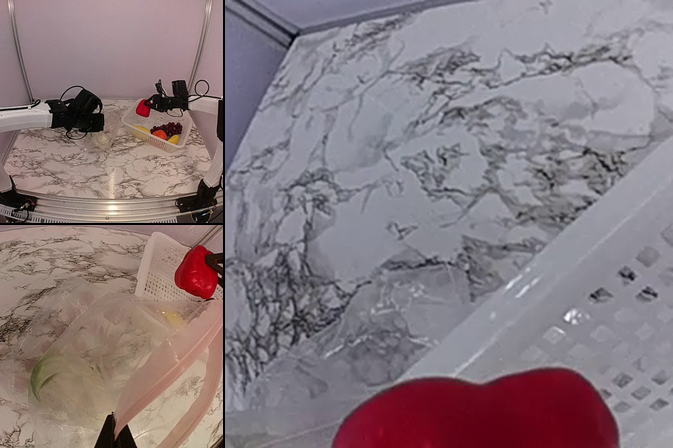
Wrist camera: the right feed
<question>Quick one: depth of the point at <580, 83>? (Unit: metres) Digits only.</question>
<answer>0.359</answer>
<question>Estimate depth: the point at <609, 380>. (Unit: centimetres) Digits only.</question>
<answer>20.9</answer>
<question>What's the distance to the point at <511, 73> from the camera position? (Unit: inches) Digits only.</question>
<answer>16.2</answer>
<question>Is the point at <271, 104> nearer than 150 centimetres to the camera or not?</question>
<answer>yes</answer>
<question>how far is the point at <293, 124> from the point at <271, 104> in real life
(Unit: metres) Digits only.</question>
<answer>0.113</answer>
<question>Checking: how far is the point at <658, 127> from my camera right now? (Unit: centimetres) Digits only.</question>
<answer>30.3</answer>
